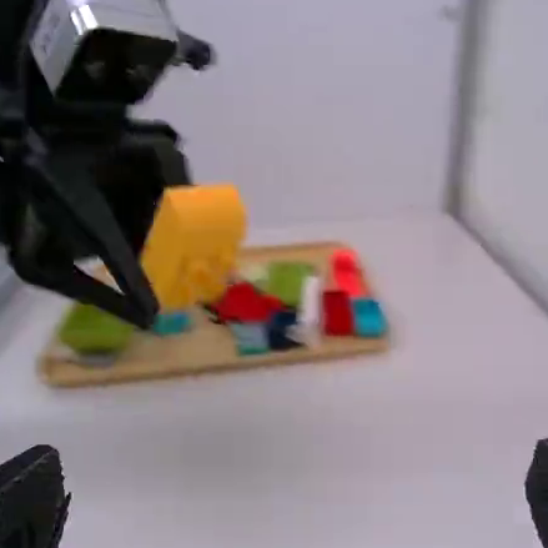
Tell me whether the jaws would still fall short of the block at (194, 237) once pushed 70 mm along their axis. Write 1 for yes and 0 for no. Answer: 1
